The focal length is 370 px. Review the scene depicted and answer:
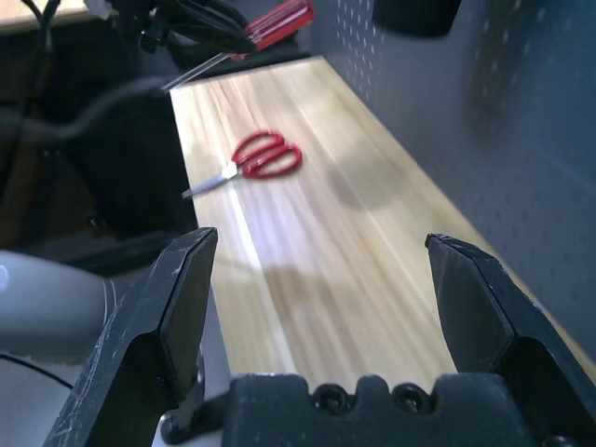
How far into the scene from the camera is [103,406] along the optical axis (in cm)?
6.7

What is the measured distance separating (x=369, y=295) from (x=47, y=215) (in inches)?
52.99

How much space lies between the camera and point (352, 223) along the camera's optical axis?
1.397ft

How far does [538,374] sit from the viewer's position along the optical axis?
75mm

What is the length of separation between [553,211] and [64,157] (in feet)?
3.296

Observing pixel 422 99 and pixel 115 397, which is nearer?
pixel 115 397

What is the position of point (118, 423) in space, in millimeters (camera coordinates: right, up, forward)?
(-34, -40, 72)

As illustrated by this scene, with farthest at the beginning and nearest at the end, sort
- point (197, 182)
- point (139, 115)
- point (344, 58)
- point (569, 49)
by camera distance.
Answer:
1. point (139, 115)
2. point (344, 58)
3. point (197, 182)
4. point (569, 49)

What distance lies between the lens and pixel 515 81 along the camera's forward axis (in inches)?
12.11

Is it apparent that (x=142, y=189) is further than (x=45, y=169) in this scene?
No

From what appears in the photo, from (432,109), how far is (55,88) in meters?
0.734

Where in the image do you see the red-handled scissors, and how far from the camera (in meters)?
[256, 158], 0.510 meters

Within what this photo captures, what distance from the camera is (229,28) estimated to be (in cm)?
30.6

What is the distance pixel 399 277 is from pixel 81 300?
0.333 metres

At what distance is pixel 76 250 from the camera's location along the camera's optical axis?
1.191 m

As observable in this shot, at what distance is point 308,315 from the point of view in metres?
0.352

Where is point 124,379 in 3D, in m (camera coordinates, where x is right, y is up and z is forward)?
(-0.034, -0.032, 0.075)

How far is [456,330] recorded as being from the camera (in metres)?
0.102
